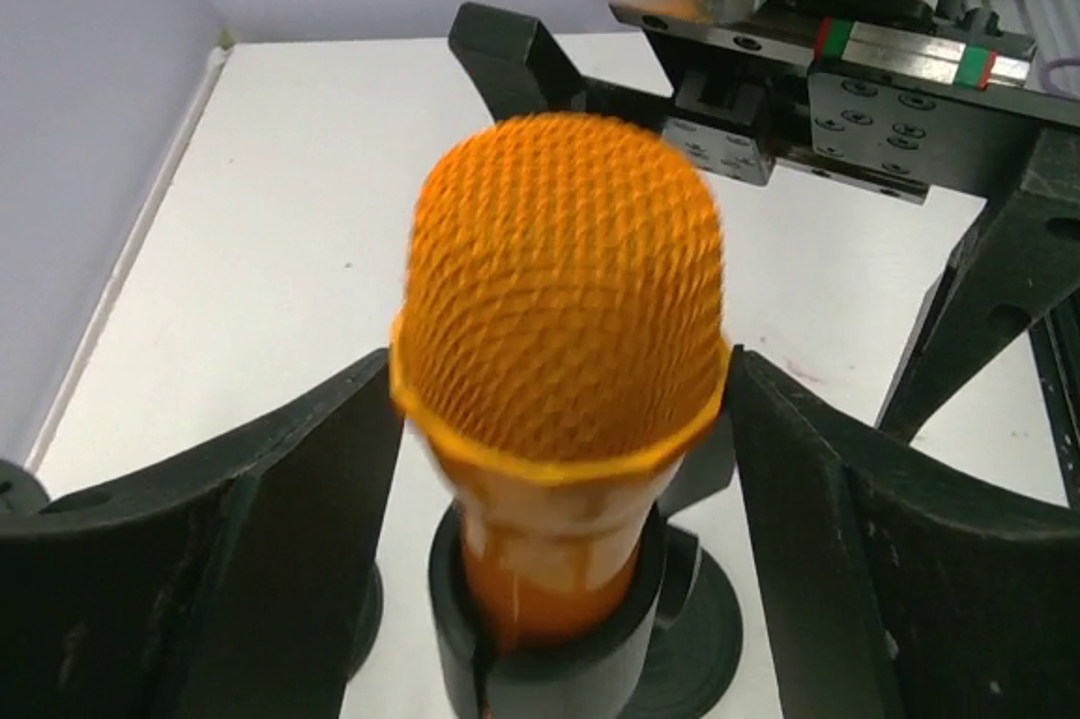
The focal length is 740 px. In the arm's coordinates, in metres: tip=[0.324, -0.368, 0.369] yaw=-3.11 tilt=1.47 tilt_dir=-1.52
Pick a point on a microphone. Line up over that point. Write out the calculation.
Microphone: at (558, 349)
Going straight down, the gripper lands at: (566, 370)
Error right in the picture: about 0.007 m
Error up in the picture: about -0.022 m (measured parallel to the ground, though from here the point appears above the landing spot)
Picture right, in the arm's axes = (cos(yaw), sin(yaw)) = (cos(-3.11), sin(-3.11)) = (-1.000, -0.032)
Picture up, in the arm's axes = (-sin(yaw), cos(yaw)) = (0.032, -1.000)
Move = error right * picture right + error up * picture up = 0.007 * (-1.000, -0.032) + (-0.022) * (0.032, -1.000) = (-0.008, 0.022) m
Target = tip + move = (0.324, -0.368) + (-0.008, 0.022) = (0.316, -0.346) m
Distance to move = sqrt((-0.008)^2 + 0.022^2) = 0.023 m
Lined up before the move (within 0.02 m)? 0.023 >= 0.02, so no
